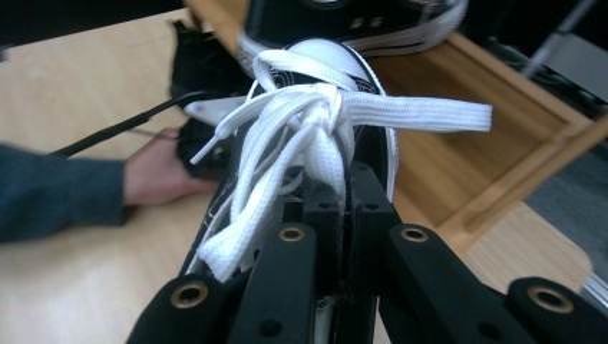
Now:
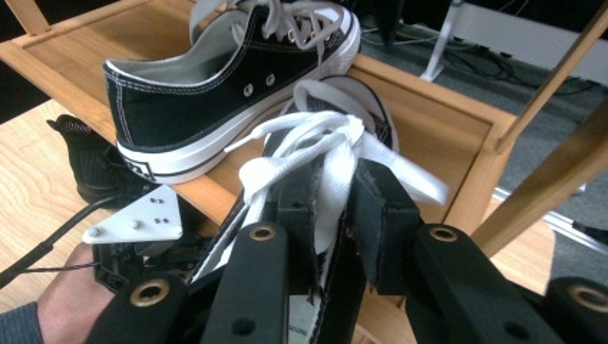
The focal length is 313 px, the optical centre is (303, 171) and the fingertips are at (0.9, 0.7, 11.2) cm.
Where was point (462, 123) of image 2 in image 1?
[538, 116]
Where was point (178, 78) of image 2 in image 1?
out of view
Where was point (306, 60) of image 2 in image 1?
[409, 15]
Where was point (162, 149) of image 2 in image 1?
[277, 46]
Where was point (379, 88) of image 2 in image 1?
[465, 65]
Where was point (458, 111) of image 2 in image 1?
[538, 105]
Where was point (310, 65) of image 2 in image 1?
[412, 22]
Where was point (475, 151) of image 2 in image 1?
[541, 139]
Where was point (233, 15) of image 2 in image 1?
out of view
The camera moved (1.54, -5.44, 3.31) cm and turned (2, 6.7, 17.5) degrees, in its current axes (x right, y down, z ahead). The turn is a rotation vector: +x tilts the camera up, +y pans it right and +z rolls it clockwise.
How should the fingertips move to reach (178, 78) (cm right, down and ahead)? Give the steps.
Match in image 1: out of view, so can't triangulate
Estimated depth: about 21.5 cm
Right of the camera = (x - centre x) * depth / focal length = (178 - 303) * 21.5 / 313 = -8.6 cm
Down from the camera = (y - centre y) * depth / focal length = (78 - 171) * 21.5 / 313 = -6.4 cm
Offset = (right, down, depth) - fingertips = (-8.6, -6.4, 21.5) - (0.9, 0.7, 11.2) = (-9.5, -7.1, 10.3) cm
Between the fingers? no
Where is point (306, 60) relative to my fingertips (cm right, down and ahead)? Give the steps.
Match in image 1: (409, 15)
Lens distortion: small
With the camera's turn undone = (409, 15) rotated by (-2, -6.7, -17.5) degrees = (321, 14)
Shift in y = 14 - 60 = -46 px
Pixels from centre = 14 - 171 = -157 px
Depth = (focal length * move down - pixels from centre * move ahead) / shift = (313 * (-5.44) - (-157) * 3.31) / (-46) = (-1702.72 - (-519.67)) / (-46) = -1183.05 / (-46) = 25.7 cm
Right of the camera = (x - centre x) * depth / focal length = (306 - 303) * 25.7 / 313 = 0.2 cm
Down from the camera = (y - centre y) * depth / focal length = (60 - 171) * 25.7 / 313 = -9.1 cm
Offset = (right, down, depth) - fingertips = (0.2, -9.1, 25.7) - (0.9, 0.7, 11.2) = (-0.7, -9.8, 14.5) cm
Between the fingers? no
